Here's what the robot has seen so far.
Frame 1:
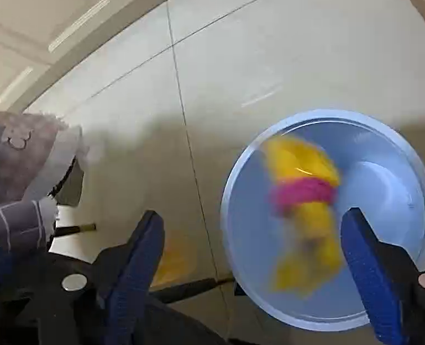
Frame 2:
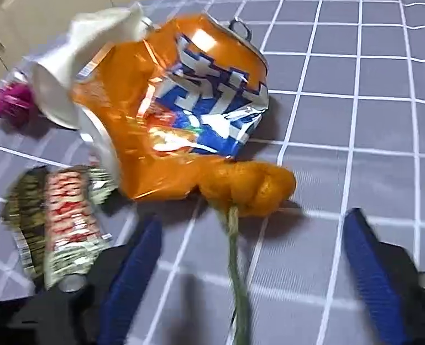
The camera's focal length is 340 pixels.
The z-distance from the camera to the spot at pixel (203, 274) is 0.144 m.
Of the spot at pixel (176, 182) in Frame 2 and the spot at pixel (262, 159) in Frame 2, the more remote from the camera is the spot at pixel (262, 159) in Frame 2.
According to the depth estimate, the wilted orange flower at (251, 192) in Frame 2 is 0.124 m from the camera.
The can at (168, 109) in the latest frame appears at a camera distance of 0.159 m.
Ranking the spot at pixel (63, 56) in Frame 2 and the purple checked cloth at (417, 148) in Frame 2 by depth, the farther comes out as the spot at pixel (63, 56) in Frame 2.
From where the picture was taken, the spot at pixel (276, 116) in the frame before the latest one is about 0.675 m away.
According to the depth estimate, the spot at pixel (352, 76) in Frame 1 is 0.595 m from the camera.
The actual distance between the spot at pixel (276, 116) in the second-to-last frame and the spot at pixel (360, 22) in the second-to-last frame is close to 0.263 m.
